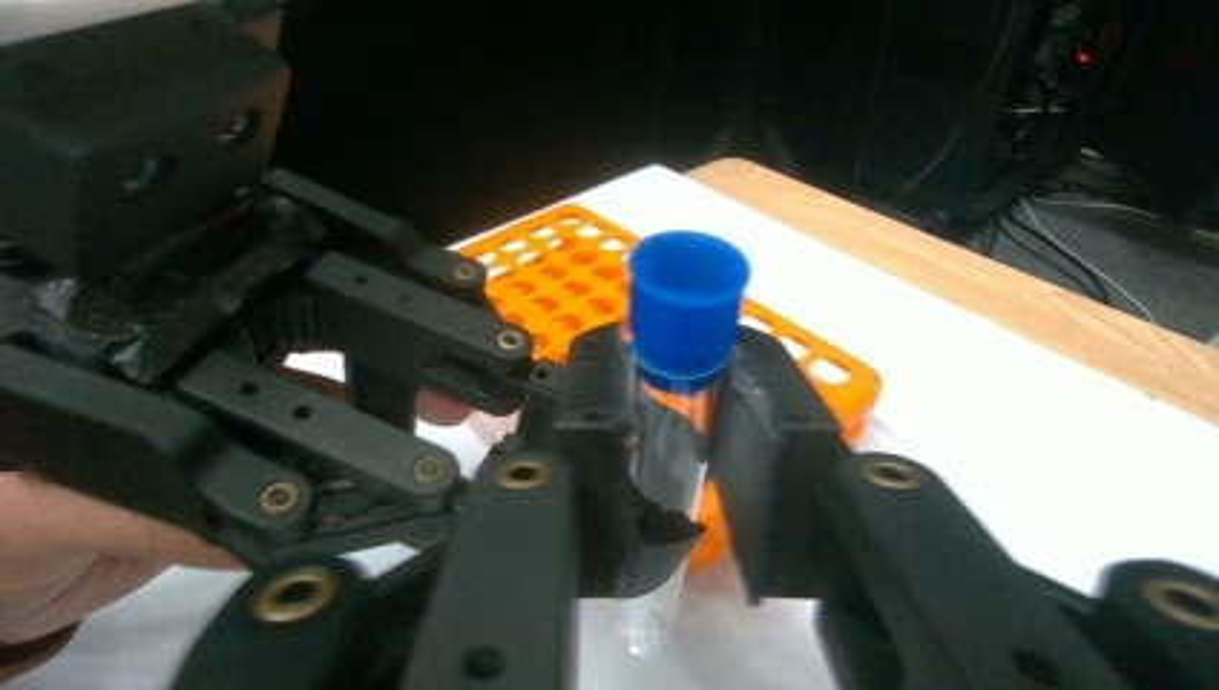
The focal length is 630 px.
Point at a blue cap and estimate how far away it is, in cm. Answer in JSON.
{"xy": [688, 265], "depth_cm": 7.3}
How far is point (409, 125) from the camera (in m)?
1.04
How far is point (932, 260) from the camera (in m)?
0.46
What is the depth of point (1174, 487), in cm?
27.7
